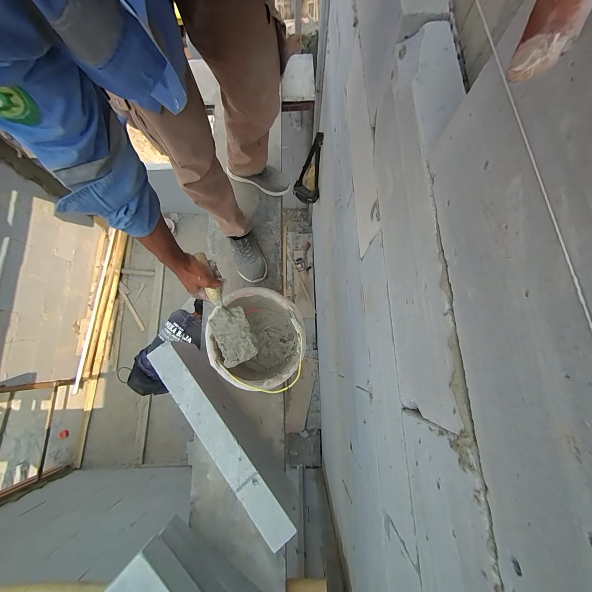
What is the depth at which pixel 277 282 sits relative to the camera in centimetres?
98.7

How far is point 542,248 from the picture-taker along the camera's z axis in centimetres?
18.3

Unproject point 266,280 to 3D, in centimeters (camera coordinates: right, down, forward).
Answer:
(-11.6, -5.9, 98.9)

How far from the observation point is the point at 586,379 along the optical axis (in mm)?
157

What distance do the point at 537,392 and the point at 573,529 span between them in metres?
0.085

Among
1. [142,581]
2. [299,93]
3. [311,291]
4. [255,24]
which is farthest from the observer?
[311,291]

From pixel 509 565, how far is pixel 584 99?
0.358 m

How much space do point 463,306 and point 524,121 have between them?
167 mm

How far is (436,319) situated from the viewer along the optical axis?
0.328m

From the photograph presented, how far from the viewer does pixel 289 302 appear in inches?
30.17

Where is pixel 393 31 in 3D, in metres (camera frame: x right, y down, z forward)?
(0.167, -0.455, 0.437)

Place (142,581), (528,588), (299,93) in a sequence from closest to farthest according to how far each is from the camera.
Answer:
(528,588) < (142,581) < (299,93)

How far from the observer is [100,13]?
200mm

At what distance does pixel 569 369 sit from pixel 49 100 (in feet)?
1.580

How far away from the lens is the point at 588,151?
152 mm

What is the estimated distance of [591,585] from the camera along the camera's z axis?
0.157 meters

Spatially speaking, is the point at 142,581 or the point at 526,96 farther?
the point at 142,581

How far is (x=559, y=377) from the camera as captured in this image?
0.571ft

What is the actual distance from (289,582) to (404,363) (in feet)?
2.856

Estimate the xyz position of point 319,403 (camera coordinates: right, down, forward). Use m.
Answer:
(0.221, 1.004, 2.370)

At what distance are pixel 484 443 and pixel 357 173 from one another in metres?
0.700

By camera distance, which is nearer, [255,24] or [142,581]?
[255,24]

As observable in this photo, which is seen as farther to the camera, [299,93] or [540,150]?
[299,93]
